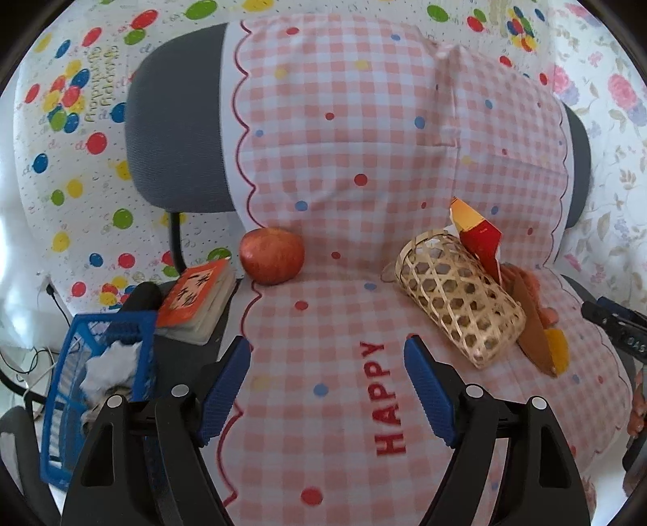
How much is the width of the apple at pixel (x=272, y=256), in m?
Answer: approximately 0.081 m
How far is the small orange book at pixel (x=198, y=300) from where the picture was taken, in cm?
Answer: approximately 23.4 cm
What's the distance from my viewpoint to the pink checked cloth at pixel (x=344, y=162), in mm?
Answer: approximately 254 mm
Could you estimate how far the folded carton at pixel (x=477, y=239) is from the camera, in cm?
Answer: approximately 18.4 cm
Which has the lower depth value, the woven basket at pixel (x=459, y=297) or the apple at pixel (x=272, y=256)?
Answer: the woven basket
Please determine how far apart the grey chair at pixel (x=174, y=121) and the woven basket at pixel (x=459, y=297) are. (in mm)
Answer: approximately 359 mm
